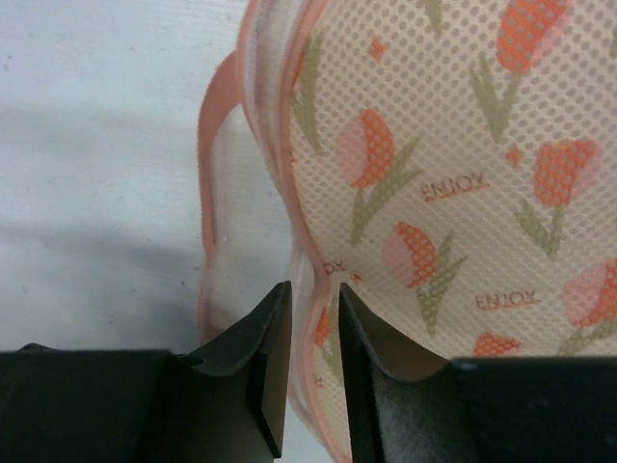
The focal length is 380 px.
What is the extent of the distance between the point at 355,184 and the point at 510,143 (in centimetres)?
5.7

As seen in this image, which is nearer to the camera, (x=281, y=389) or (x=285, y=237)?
(x=281, y=389)

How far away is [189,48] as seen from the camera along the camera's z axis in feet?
0.583

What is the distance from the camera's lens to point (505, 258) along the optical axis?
0.477 ft

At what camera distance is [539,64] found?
0.373 ft

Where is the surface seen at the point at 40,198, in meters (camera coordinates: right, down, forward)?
(-0.167, -0.024, 0.226)

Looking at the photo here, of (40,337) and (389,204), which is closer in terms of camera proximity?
(389,204)

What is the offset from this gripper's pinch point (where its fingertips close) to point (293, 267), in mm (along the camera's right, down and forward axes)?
(-11, -2, 50)

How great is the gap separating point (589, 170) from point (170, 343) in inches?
9.67

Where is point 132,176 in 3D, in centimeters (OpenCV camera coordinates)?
(-10.2, -3.4, 20.9)

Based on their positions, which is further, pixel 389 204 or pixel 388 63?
pixel 389 204

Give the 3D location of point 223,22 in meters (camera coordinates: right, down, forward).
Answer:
(-0.042, -0.098, 0.171)

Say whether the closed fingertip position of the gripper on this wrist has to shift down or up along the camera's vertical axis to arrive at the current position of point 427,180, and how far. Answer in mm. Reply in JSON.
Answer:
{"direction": "up", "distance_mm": 39}

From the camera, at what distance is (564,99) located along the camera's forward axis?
0.380 ft

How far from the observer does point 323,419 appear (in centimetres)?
20.6

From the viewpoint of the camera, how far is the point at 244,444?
0.067m

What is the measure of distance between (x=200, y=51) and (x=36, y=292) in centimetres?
20.2

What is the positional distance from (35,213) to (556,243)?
0.911 feet

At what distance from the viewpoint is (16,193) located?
0.228 metres

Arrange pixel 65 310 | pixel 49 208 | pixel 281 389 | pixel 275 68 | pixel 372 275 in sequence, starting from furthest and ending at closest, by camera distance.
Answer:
pixel 65 310 → pixel 49 208 → pixel 372 275 → pixel 275 68 → pixel 281 389

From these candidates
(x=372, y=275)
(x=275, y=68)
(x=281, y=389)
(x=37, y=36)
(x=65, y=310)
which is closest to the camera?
(x=281, y=389)

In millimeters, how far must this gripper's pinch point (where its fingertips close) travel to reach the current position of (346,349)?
37

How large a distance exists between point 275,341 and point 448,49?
10.2cm

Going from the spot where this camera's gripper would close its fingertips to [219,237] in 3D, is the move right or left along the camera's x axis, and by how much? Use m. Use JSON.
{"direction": "left", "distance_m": 0.053}

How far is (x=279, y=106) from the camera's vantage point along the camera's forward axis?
0.477 feet

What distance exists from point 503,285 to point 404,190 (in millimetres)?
56

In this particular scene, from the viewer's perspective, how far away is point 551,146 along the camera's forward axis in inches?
4.78
